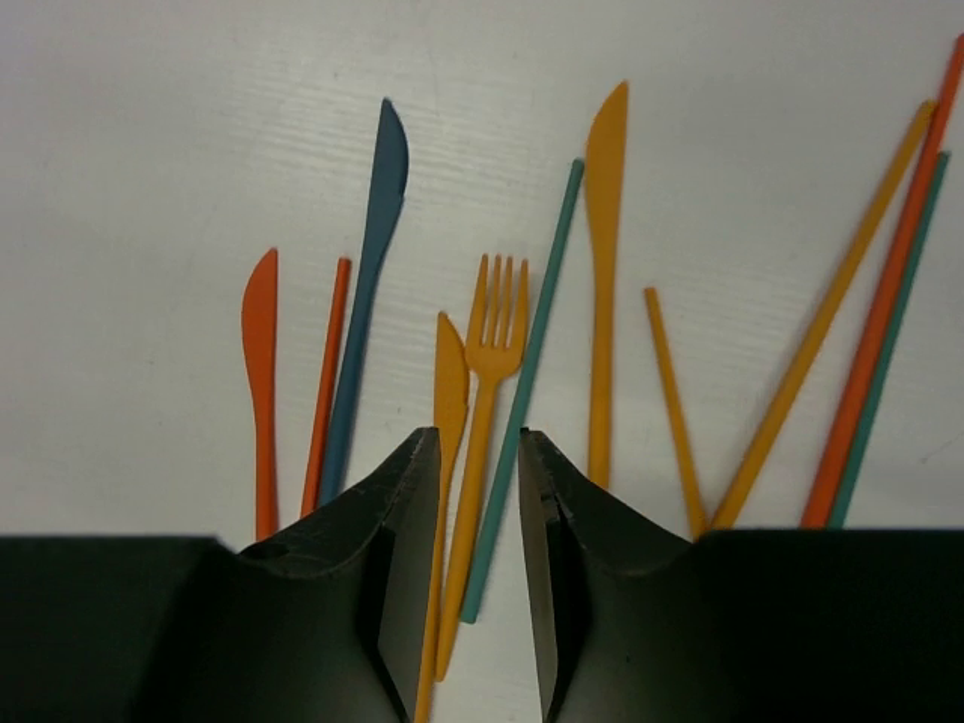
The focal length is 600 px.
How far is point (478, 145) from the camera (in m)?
0.226
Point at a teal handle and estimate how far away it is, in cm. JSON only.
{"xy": [530, 362], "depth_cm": 22.9}
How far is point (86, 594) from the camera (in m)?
0.033
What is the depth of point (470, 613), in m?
0.241
